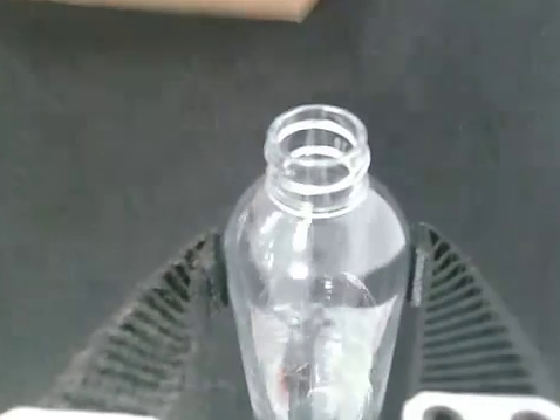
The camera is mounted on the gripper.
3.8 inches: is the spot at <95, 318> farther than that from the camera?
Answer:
Yes.
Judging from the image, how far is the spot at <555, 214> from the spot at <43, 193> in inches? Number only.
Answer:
9.6
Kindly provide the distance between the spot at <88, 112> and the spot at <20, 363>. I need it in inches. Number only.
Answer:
4.3
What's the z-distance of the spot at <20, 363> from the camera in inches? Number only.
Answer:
9.1
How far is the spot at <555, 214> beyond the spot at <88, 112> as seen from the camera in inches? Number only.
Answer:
1.5
